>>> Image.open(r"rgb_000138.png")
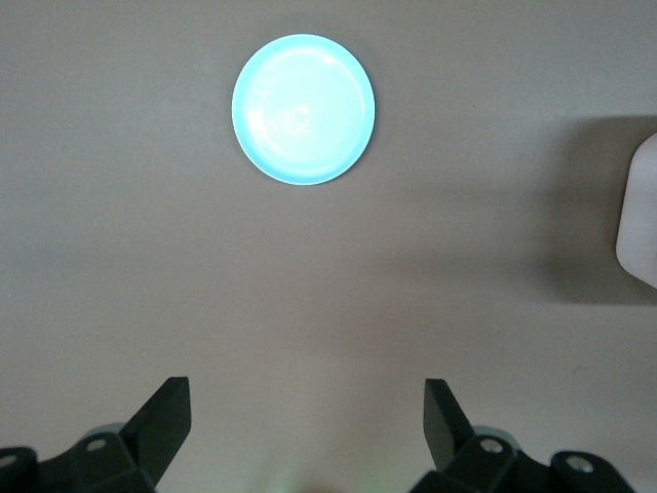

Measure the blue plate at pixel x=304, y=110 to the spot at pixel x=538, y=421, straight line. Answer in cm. 59
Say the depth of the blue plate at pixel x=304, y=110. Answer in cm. 53
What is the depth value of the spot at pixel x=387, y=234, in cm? 56
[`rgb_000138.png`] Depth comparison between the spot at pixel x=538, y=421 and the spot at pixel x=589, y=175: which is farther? spot at pixel x=538, y=421
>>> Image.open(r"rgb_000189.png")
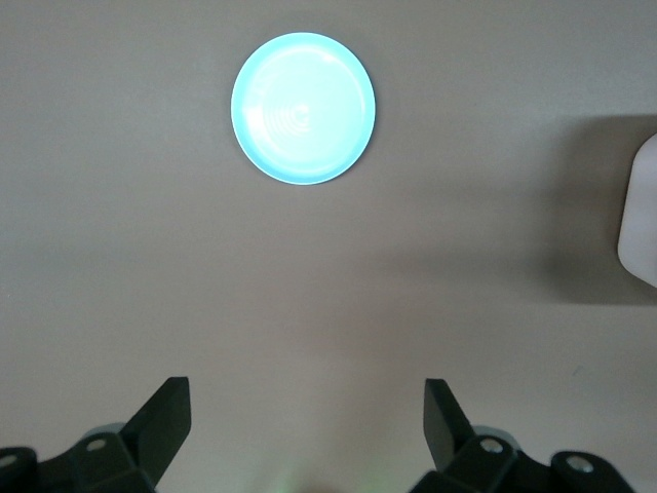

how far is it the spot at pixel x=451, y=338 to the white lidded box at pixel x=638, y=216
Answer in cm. 29
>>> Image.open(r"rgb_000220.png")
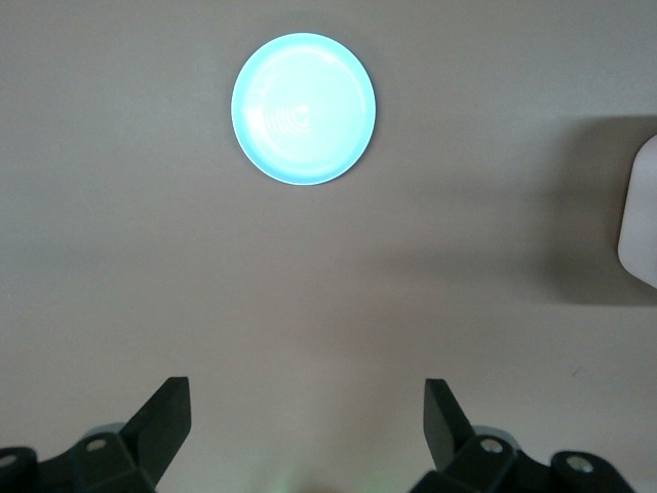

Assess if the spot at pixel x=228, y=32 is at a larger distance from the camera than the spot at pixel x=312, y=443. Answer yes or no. No.
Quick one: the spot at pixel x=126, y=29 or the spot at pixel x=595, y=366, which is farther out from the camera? spot at pixel x=595, y=366
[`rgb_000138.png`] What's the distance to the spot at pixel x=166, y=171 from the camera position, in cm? 56
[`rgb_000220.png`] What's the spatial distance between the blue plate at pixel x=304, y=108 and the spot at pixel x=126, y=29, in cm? 25
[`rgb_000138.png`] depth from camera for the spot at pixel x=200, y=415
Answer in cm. 66
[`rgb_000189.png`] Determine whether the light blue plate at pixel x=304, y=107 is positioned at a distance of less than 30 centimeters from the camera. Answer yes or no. No.
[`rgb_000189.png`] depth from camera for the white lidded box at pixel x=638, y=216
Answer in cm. 49
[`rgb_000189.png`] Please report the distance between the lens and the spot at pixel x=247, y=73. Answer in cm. 51
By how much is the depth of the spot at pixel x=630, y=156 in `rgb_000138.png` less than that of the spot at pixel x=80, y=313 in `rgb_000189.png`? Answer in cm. 10
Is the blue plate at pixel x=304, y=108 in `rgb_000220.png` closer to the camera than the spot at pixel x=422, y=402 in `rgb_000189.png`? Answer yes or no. Yes.
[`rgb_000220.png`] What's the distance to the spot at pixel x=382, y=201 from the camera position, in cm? 55
